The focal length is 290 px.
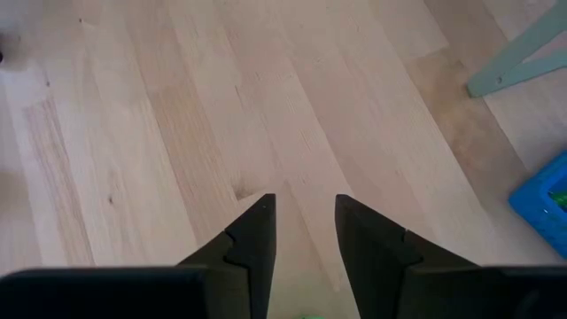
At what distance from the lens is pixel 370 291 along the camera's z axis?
7.7cm

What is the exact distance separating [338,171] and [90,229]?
0.760 feet

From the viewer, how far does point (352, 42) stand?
0.894ft

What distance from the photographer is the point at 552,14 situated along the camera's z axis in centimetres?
16.2

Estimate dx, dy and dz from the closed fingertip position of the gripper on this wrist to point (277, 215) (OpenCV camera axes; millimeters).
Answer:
(-14, 31, 140)

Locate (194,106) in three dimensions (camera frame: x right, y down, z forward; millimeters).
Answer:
(-84, -50, 275)

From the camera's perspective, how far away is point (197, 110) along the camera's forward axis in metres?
0.274

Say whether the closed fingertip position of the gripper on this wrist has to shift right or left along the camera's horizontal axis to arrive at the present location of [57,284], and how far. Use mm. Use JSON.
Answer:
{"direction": "left", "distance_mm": 37}

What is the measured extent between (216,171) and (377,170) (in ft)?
0.468

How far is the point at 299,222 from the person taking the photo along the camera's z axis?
0.246 meters

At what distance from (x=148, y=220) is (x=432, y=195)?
0.249 meters

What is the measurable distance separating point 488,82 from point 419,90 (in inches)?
2.02

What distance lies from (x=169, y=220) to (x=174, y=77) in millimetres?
137

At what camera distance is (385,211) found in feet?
0.792

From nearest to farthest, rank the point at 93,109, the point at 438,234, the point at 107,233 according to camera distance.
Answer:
the point at 438,234, the point at 107,233, the point at 93,109

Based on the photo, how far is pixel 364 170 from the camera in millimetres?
249

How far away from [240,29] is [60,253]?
270 millimetres

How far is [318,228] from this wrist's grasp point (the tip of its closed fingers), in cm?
14.2

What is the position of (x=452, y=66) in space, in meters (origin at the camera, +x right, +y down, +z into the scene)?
(0.155, -0.084, 0.259)

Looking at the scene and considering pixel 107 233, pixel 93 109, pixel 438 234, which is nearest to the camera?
pixel 438 234

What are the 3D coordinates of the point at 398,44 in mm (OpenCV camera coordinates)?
(109, -107, 268)

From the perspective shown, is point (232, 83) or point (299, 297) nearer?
point (299, 297)

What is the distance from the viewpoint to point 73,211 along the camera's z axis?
0.874 feet

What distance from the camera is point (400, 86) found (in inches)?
10.25

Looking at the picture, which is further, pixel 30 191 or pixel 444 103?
pixel 30 191

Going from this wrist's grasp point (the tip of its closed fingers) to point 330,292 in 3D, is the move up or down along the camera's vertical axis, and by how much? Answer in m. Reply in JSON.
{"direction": "down", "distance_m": 0.091}

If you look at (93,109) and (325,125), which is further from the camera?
(93,109)
